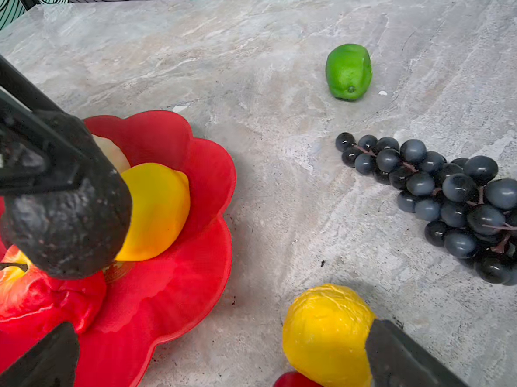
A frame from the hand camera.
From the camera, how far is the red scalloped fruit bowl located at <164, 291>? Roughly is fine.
From where the picture was taken, the red scalloped fruit bowl is about 236 mm away.
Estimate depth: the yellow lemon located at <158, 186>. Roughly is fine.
In camera coordinates, the yellow lemon located at <158, 186> has a depth of 239 mm.
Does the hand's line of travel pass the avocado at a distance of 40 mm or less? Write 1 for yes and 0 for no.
0
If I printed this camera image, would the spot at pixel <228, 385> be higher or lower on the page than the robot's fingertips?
The spot at pixel <228, 385> is lower in the camera image.
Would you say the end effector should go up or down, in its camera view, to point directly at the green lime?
Seen from the hand camera, aiming at the green lime calls for a shift up.
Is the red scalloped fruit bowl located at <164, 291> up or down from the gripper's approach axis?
In gripper coordinates, the vertical direction toward the red scalloped fruit bowl located at <164, 291> is down.
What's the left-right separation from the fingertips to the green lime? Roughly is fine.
Taken left-right from the claw, the green lime is located 138 mm to the right.
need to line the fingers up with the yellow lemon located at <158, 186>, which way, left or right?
To line up with the yellow lemon located at <158, 186>, the gripper must shift left.
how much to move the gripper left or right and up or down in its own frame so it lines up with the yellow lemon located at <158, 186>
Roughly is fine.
The in-plane displacement from the gripper axis to the yellow lemon located at <158, 186> amounts to 48 mm to the left and 32 mm down.
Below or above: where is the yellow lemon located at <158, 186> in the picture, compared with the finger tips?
In the picture, the yellow lemon located at <158, 186> is above the finger tips.
